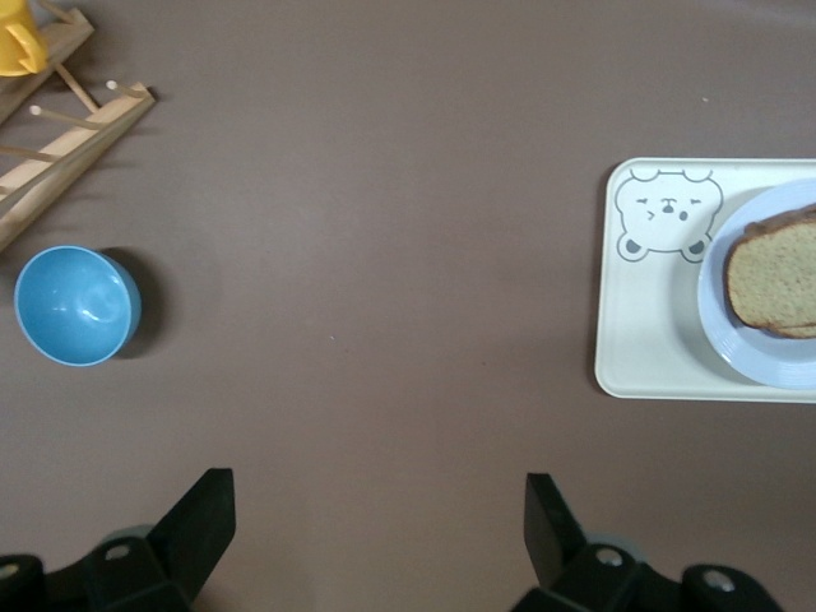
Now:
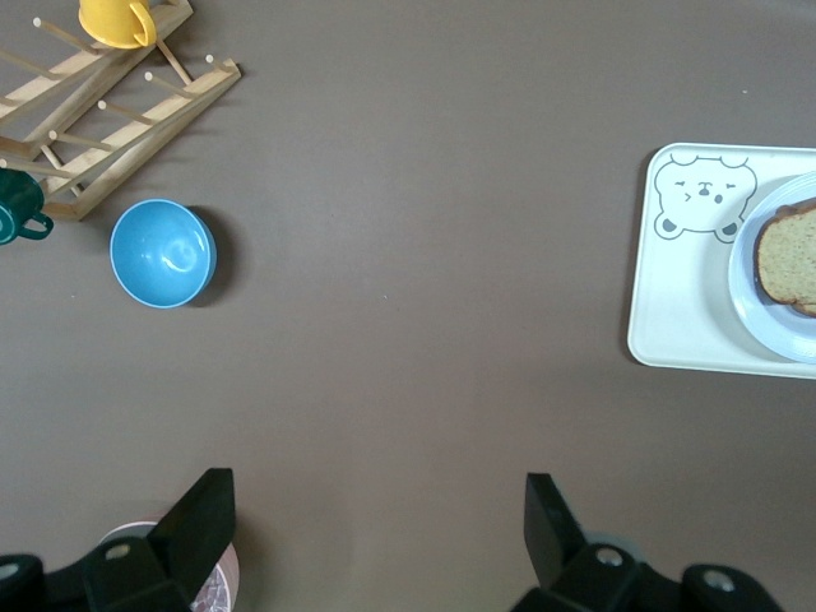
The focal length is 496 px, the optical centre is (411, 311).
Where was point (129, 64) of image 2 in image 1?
[24, 91]
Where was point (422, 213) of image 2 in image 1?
[366, 245]
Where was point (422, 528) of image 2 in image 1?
[388, 581]
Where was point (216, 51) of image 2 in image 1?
[124, 74]
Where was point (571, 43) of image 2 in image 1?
[518, 53]
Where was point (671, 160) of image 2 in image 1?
[631, 176]
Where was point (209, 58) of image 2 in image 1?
[111, 84]
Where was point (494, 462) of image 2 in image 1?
[460, 507]
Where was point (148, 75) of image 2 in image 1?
[35, 109]
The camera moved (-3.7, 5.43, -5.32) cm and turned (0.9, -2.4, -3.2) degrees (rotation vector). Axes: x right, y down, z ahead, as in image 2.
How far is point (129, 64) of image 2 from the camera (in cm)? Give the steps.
Match in image 1: (24, 91)
Lens distortion: small
Without the rotation = (24, 91) rotated by (-0.9, 2.4, 3.2) degrees = (71, 87)
Parallax in x = 71 − 129 = -58 px
Pixels from centre = 71 − 411 = -340 px
Depth = (focal length × move right − pixels from centre × move ahead) ÷ parallax = (496 × (-3.7) − (-340) × (-5.32)) ÷ (-58) = (-1835.2 − 1808.8) ÷ (-58) = -3644 ÷ (-58) = 62.8 cm
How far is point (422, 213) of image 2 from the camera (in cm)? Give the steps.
Match in image 1: (366, 245)
Lens distortion: small
Without the rotation = (366, 245) rotated by (-0.9, 2.4, 3.2) degrees = (390, 251)
Parallax in y = 251 − 213 = 38 px
Pixels from centre = 251 − 311 = -60 px
Depth = (focal length × move down − pixels from centre × move ahead) ÷ parallax = (496 × 5.43 − (-60) × (-5.32)) ÷ 38 = (2693.28 − 319.2) ÷ 38 = 2374.08 ÷ 38 = 62.5 cm
